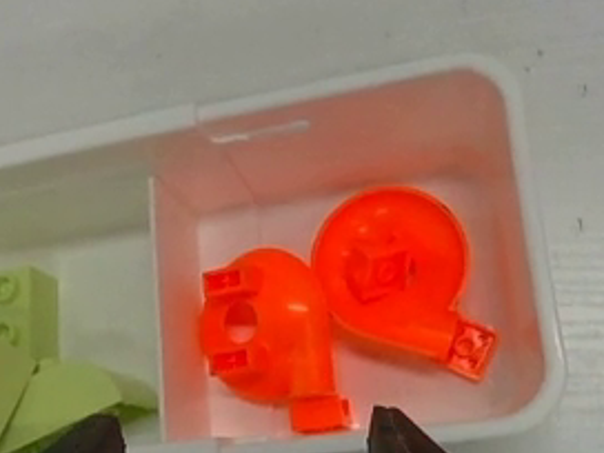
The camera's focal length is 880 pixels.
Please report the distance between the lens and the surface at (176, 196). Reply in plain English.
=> About 28.2 centimeters.
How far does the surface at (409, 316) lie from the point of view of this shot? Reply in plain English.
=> That's 25.9 centimeters.
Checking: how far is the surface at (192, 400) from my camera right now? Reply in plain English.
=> Maybe 26.1 centimeters.
